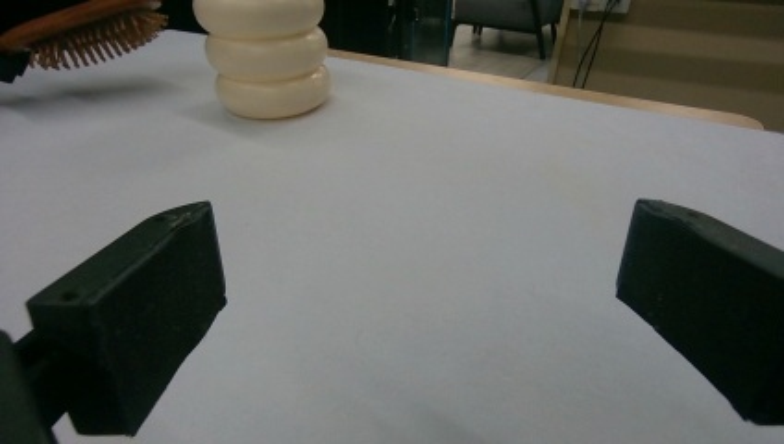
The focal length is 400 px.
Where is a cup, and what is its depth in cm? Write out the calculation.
Pixel: (269, 56)
Edges: (209, 60), (324, 60)
Size in pixels = 324 - 209 = 115 px
Physical size ≈ 9.3 cm
Depth = focal length × physical size / size in pixels = 400 × 9.3 / 115 = 32.3 cm
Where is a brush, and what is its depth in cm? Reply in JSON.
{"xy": [87, 28], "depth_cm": 35.1}
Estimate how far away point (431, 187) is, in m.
0.26
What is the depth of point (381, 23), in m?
1.57
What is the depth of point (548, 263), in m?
0.20
